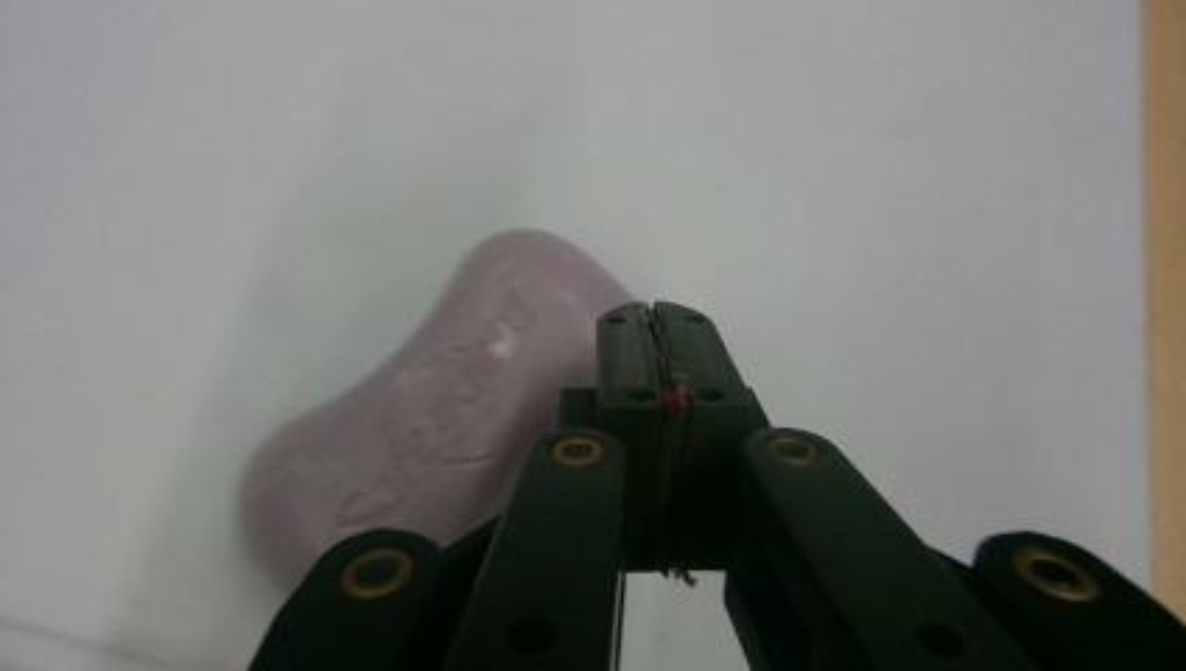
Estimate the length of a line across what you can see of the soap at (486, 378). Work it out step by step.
Physical size: about 10.8 cm
Endpoints: (273, 575), (602, 272)
Apparent size = sqrt((602 - 273)^2 + (575 - 272)^2) = 447 px
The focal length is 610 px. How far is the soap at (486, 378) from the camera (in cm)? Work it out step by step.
Distance = focal length * physical size / apparent size = 610 * 10.8 / 447 = 14.7 cm
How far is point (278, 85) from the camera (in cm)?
17.7
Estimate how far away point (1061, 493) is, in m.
0.15
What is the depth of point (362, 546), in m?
0.06
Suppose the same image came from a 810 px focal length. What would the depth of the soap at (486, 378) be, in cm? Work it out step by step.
Distance = focal length * physical size / apparent size = 810 * 10.8 / 447 = 19.6 cm
